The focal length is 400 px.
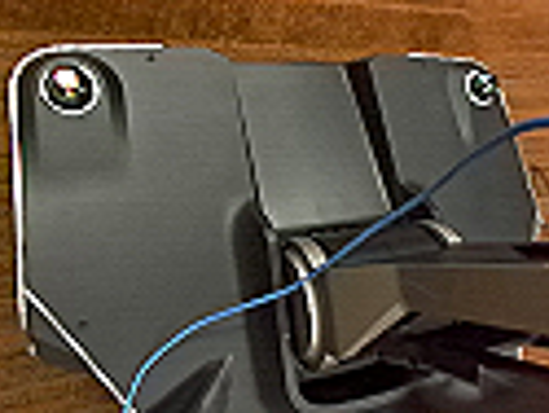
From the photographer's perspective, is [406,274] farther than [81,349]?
No

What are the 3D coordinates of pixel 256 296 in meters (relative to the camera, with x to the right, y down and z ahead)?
(-0.017, 0.091, 0.404)

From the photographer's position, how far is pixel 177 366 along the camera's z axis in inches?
14.79

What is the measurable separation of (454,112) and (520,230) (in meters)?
0.199

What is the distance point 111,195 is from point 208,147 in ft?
0.361

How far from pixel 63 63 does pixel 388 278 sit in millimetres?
370

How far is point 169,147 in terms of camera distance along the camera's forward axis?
426 millimetres

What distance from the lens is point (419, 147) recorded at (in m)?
0.538

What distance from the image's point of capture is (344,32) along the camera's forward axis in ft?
2.756

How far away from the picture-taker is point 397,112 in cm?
54.1

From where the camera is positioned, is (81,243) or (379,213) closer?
(81,243)

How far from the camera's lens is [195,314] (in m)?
0.391

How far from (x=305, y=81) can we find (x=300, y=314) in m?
0.330

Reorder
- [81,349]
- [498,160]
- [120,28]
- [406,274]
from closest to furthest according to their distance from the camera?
[406,274] < [81,349] < [498,160] < [120,28]

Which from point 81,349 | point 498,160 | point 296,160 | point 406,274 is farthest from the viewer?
point 498,160

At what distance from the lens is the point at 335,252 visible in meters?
0.375

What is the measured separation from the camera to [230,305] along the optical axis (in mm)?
398

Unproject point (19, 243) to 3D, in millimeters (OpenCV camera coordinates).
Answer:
(-231, 34, 371)

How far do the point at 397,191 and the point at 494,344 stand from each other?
0.262 meters

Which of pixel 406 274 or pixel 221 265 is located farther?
pixel 221 265

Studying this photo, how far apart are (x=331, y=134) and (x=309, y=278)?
255mm

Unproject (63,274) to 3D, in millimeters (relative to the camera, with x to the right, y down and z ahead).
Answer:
(-194, 63, 375)

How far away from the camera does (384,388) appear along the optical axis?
41.0 cm
